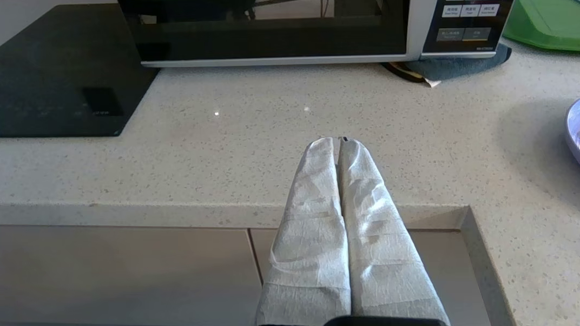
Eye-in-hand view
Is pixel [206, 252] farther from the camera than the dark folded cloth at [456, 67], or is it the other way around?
The dark folded cloth at [456, 67]

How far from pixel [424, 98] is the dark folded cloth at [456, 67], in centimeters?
8.4 cm

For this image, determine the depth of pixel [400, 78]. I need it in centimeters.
49.2 cm

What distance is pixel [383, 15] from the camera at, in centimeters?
43.7 cm

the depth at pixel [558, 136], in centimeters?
39.6 cm

